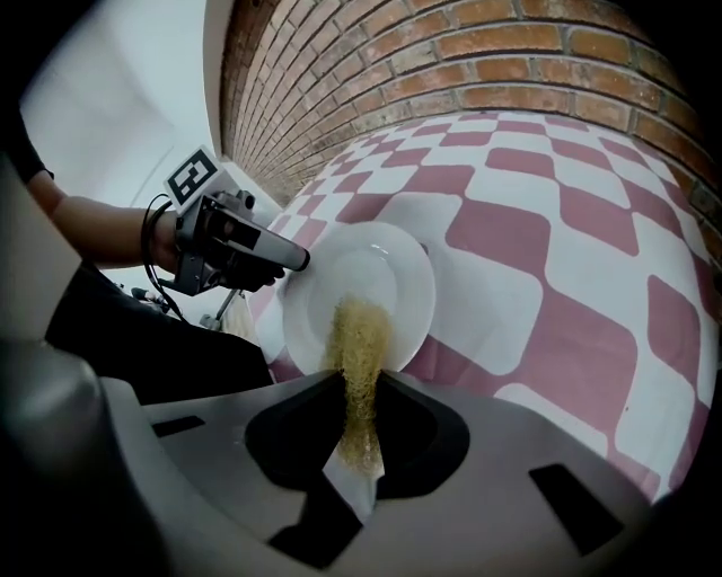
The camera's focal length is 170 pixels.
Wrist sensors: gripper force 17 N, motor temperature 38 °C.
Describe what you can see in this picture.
A gripper holds a yellowish, rough-textured item over a white plate on a checkered table, while a person at the left holds a device with a black-and-white marker near the plate, and a brick wall stands behind.

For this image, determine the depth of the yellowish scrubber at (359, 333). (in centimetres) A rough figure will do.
approx. 10 centimeters

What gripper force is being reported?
The reported gripper force is 17 N.

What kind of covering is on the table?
The table has a checkered cloth or cover in white and a dusky pink-red.

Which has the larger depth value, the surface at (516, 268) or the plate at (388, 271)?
the plate at (388, 271)

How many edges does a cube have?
A cube has 12 edges.

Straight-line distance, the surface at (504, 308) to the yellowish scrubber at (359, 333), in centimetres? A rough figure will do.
approx. 10 centimeters

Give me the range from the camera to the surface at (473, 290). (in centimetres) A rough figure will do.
approx. 11 centimeters

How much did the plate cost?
I can't tell what the plate cost from a photo.

